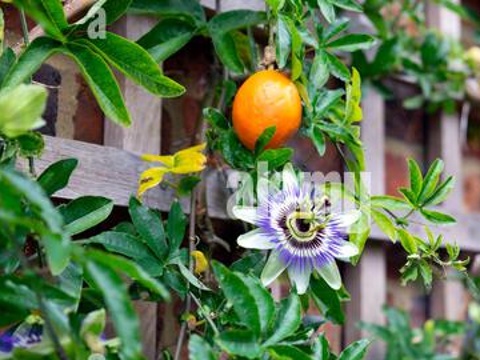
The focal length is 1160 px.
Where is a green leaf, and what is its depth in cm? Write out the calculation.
Pixel: (135, 64)
Edges: (82, 39), (179, 95)
Span in pixels = sqrt((179 - 82)**2 + (95 - 39)**2) = 112 px
Actual span ~ 7.2 cm
Depth = focal length * actual span / span in pixels = 1160 * 7.2 / 112 = 74.6 cm
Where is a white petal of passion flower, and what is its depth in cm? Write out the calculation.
Pixel: (256, 240)
Edges: (238, 239), (275, 243)
Span in pixels = sqrt((275 - 238)**2 + (243 - 239)**2) = 37 px
Actual span ~ 2.5 cm
Depth = focal length * actual span / span in pixels = 1160 * 2.5 / 37 = 78.4 cm
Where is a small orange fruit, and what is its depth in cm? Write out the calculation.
Pixel: (267, 108)
Edges: (248, 148), (283, 75)
Span in pixels = sqrt((283 - 248)**2 + (148 - 75)**2) = 81 px
Actual span ~ 5.6 cm
Depth = focal length * actual span / span in pixels = 1160 * 5.6 / 81 = 80.2 cm
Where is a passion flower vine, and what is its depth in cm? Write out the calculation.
Pixel: (299, 234)
Edges: (260, 203), (342, 280)
Span in pixels = sqrt((342 - 260)**2 + (280 - 203)**2) = 112 px
Actual span ~ 7.6 cm
Depth = focal length * actual span / span in pixels = 1160 * 7.6 / 112 = 78.7 cm
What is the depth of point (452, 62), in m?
1.166
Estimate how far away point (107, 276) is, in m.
0.621
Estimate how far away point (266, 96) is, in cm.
79.0
